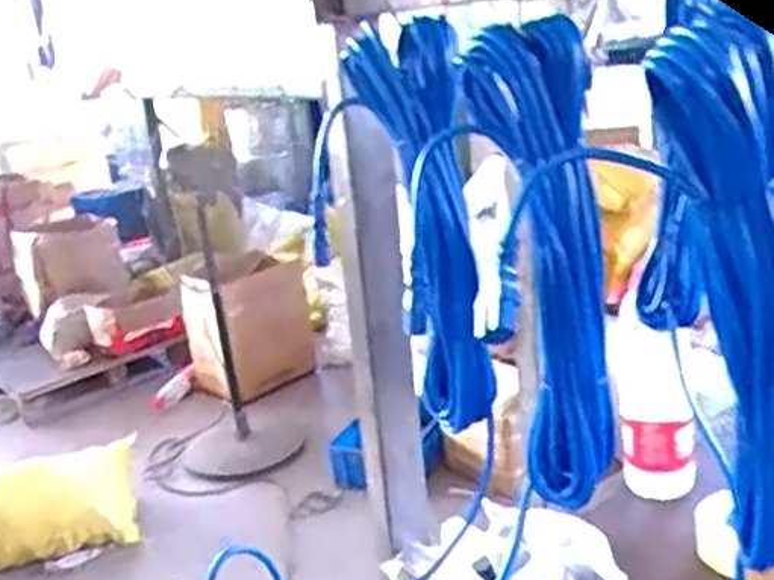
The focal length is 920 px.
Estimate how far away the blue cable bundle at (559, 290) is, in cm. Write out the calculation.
Endpoints: (519, 28), (578, 509)
Real size ≈ 35.1 cm
Apparent size = √((578 - 519)² + (509 - 28)²) = 485 px
Depth = focal length · real size / apparent size = 920 · 35.1 / 485 = 66.6 cm
